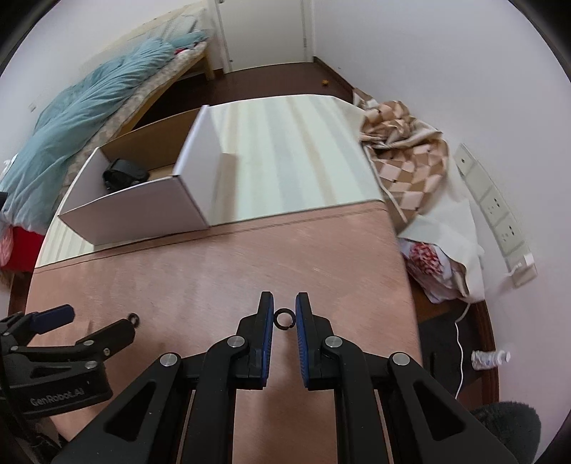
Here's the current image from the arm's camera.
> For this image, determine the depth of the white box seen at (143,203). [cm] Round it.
16 cm, roughly.
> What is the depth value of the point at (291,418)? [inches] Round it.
Roughly 5 in.
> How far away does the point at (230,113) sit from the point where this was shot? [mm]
Roughly 314 mm.
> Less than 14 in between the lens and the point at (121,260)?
Yep.
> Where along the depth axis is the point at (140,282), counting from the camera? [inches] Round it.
About 7 in.
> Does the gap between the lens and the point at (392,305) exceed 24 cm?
Nope.
